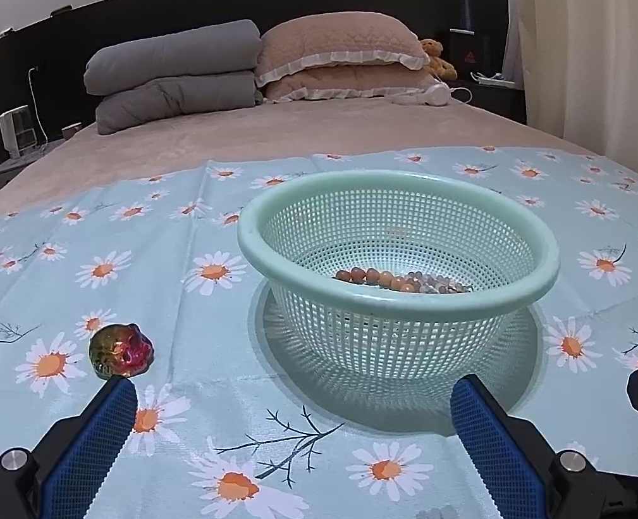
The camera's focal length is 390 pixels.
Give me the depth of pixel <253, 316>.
approx. 27.4 cm

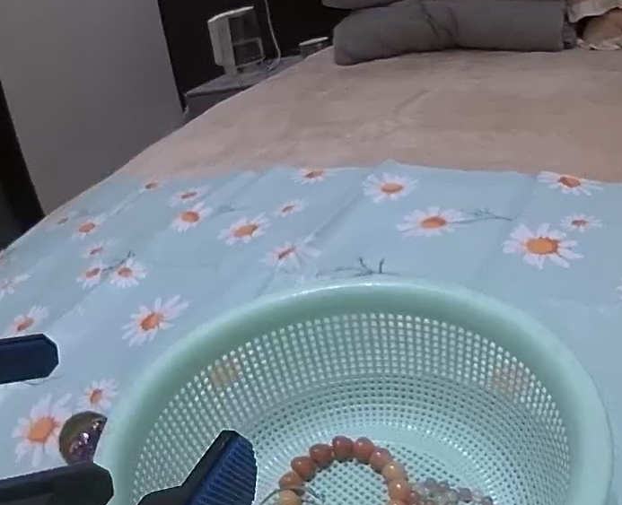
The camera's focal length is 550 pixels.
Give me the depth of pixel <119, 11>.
approx. 199.5 cm

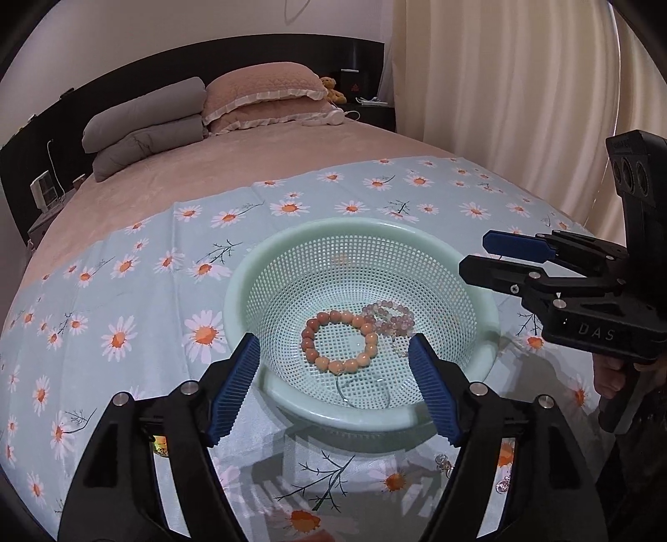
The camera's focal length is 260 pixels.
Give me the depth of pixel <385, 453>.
approx. 16.0 cm

